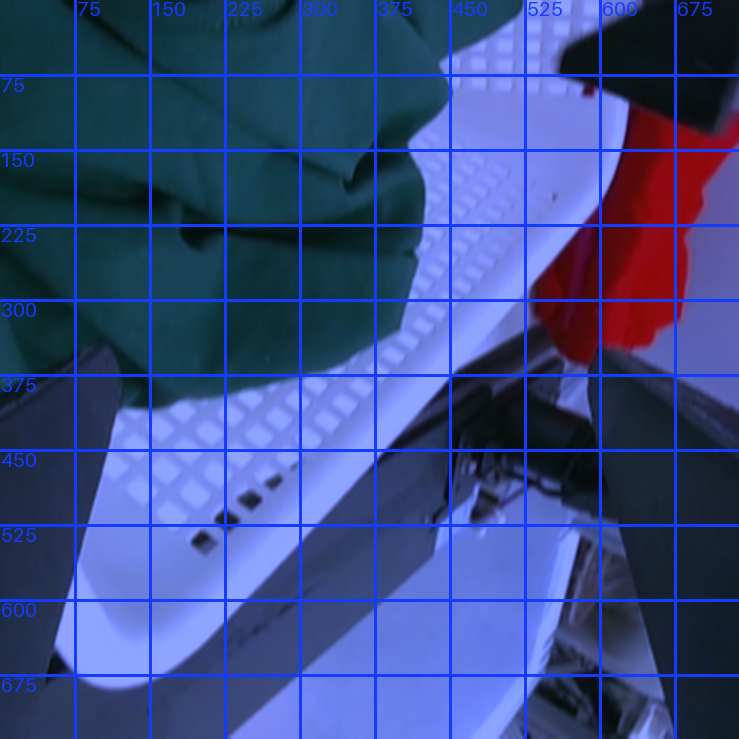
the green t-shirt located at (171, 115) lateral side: Left.
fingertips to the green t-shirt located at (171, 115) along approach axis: 4.0 inches.
